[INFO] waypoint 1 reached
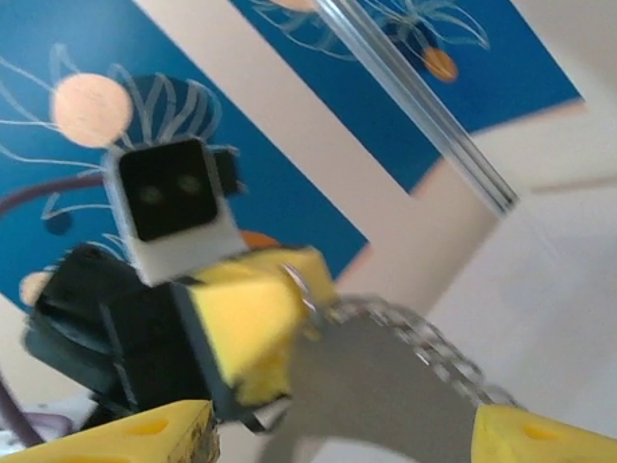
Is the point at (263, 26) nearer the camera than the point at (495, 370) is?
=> Nope.
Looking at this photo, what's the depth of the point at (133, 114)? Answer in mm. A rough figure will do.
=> 768
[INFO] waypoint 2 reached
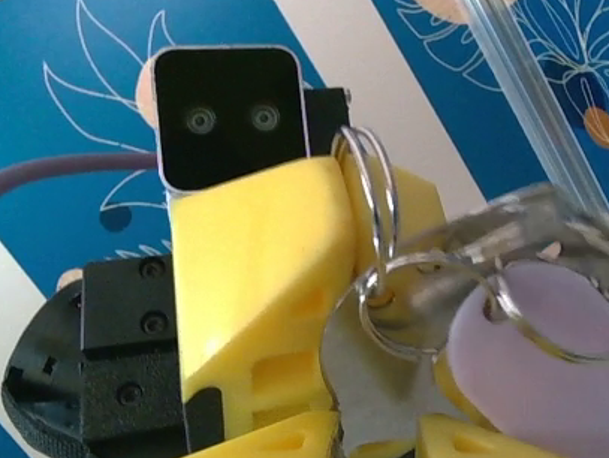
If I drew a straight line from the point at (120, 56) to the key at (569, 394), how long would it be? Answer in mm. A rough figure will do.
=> 702
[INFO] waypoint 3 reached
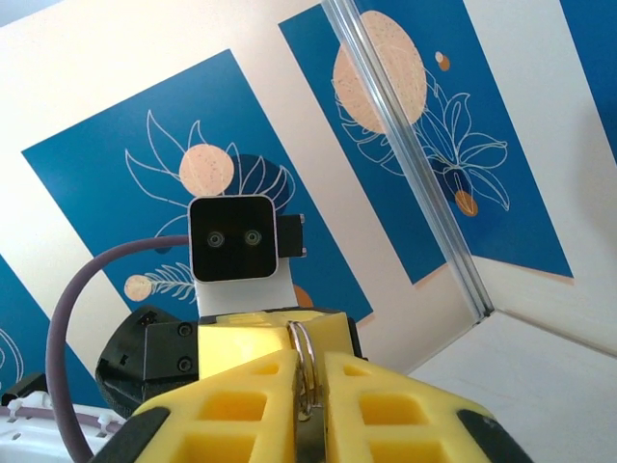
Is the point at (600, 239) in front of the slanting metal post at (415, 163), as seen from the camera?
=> Yep.
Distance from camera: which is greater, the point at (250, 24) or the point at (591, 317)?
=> point at (250, 24)
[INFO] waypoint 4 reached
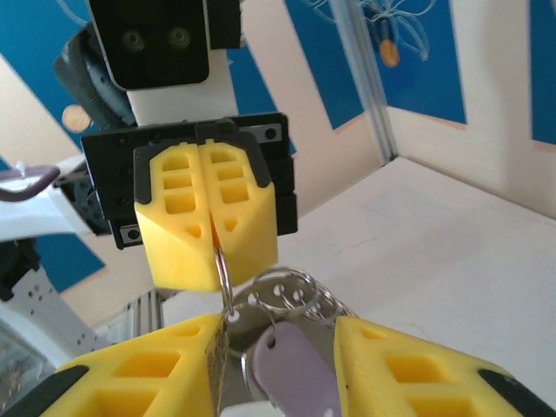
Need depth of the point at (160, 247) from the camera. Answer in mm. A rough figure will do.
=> 114
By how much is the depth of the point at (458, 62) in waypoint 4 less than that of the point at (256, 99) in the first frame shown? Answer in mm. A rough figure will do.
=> 244
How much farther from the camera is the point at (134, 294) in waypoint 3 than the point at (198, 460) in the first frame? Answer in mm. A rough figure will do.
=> 626
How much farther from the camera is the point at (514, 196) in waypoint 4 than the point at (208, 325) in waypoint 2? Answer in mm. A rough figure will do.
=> 537
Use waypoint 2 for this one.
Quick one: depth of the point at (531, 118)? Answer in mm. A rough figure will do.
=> 767
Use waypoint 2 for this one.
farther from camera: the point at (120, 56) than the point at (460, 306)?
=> Yep.
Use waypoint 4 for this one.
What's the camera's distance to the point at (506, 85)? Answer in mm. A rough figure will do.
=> 519
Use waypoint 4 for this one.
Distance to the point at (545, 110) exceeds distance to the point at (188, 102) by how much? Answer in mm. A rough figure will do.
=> 312
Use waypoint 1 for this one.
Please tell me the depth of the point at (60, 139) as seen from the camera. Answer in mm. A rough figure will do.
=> 737
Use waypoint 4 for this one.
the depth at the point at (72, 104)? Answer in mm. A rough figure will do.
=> 658
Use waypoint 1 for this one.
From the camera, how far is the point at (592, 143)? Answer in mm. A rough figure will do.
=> 700
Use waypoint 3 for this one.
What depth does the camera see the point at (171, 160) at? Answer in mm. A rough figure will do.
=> 710
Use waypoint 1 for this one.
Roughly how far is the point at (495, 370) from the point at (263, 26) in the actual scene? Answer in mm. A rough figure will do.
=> 605
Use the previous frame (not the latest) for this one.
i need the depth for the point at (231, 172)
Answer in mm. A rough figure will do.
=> 739
